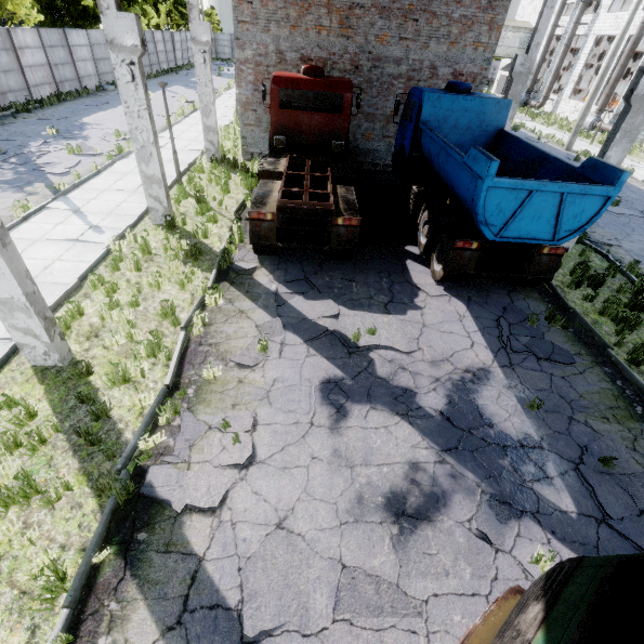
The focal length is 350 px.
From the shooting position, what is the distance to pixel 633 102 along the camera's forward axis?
29.3 ft

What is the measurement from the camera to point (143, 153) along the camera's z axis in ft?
31.3

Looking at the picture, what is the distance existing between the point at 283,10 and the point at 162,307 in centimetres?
1338

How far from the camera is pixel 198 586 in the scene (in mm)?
3849

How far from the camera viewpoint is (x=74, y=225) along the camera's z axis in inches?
403

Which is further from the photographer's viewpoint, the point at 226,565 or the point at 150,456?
the point at 150,456

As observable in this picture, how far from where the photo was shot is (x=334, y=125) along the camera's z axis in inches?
496

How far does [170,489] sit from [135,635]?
4.86 ft

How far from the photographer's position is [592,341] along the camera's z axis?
7.91 m

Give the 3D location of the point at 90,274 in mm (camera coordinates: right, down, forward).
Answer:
(-5146, -1047, 7732)

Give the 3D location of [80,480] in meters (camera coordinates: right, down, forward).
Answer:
(-3.28, 2.15, 4.66)

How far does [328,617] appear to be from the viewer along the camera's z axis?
12.2 ft

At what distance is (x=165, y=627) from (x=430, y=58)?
18887 mm

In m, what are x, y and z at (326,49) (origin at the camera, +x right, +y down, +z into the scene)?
(0.18, -11.06, 14.35)

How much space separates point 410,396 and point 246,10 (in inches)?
624

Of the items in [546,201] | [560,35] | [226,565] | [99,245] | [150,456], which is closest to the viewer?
[226,565]

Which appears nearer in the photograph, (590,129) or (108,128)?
(108,128)

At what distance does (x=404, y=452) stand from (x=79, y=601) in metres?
4.35

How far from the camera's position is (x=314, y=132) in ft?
41.8

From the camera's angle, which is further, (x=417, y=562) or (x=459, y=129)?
(x=459, y=129)

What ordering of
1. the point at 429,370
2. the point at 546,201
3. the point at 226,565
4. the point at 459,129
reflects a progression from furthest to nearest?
1. the point at 459,129
2. the point at 546,201
3. the point at 429,370
4. the point at 226,565

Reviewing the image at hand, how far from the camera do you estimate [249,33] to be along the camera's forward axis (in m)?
14.0

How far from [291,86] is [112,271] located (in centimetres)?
855
